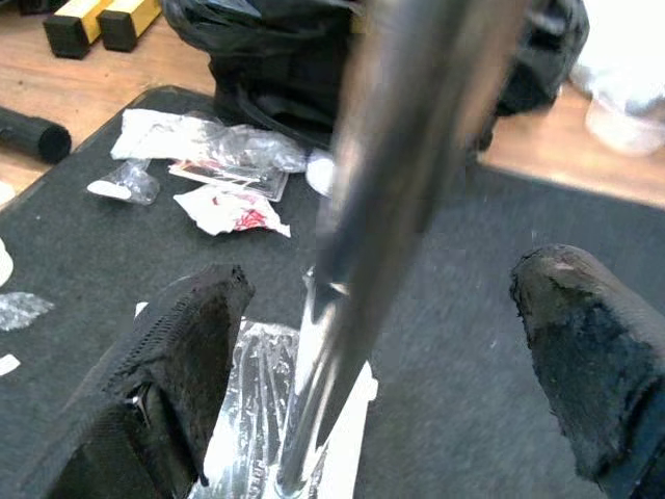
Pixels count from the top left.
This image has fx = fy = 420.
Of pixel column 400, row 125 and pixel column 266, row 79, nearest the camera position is pixel column 400, row 125.
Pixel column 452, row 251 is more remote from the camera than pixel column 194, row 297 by 43.1 centimetres.
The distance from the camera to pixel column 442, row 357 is 40.7 centimetres.
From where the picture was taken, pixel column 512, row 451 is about 35.2 centimetres away.
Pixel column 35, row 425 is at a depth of 32.2 centimetres.
